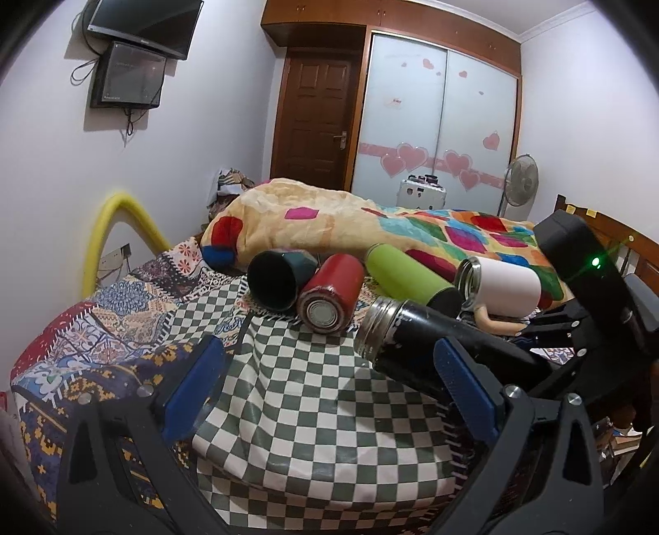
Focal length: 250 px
For point (x=528, y=315) versus point (x=213, y=77), the deeper object is point (x=213, y=77).
For point (x=365, y=478) versus point (x=279, y=149), the deeper object is point (x=279, y=149).
For point (x=423, y=367) versus point (x=263, y=261), the deeper object is point (x=263, y=261).
In camera coordinates, point (x=372, y=194) has a depth of two thousand one hundred fifty-two millimetres.
Measured point to point, point (x=365, y=478) and point (x=423, y=367) are eighty-nine millimetres apart.
